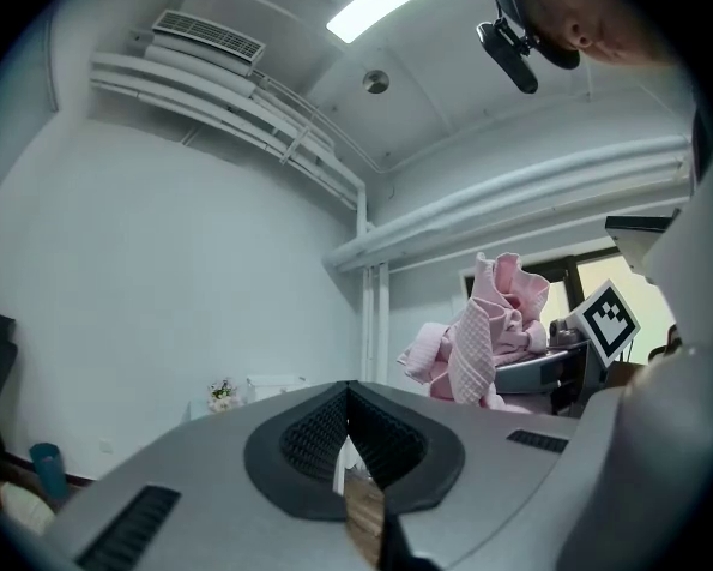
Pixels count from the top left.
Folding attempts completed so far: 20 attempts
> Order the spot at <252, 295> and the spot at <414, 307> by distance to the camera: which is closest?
the spot at <252, 295>
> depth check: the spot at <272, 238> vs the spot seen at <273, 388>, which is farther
the spot at <272, 238>
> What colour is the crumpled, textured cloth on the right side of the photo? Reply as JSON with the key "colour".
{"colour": "pink"}
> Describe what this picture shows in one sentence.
A fisheye view over a grey gripper with black jaws shows a white-walled room with pipes near the ceiling, a pink cloth, and a black-and-white square marker on the right.
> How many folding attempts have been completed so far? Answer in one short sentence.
So far, 20 attempts have been completed.
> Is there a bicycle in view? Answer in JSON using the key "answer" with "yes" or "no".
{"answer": "no"}
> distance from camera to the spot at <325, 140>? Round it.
~1.3 m
